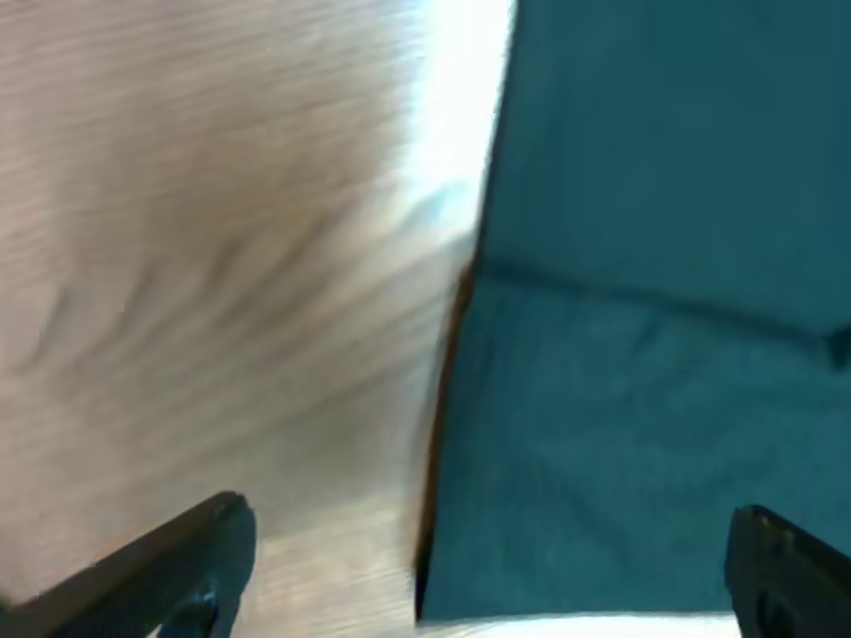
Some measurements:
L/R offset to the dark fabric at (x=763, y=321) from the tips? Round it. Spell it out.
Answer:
right by eleven centimetres
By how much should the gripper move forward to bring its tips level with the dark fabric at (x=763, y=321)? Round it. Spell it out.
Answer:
fifteen centimetres
